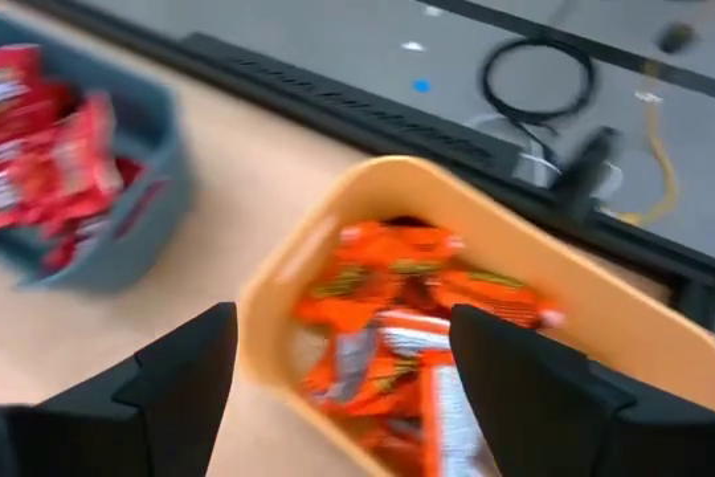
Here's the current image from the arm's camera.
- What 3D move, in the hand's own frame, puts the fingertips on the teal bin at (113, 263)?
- You'd move 12.7 cm left, 4.7 cm down and 13.9 cm forward.
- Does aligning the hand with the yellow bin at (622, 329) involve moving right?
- yes
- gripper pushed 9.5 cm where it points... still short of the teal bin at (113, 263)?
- yes
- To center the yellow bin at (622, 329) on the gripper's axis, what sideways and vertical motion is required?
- Move 14.9 cm right and 6.1 cm down.
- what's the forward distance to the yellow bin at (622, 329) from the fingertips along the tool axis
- Roughly 8.9 cm ahead of the tips.
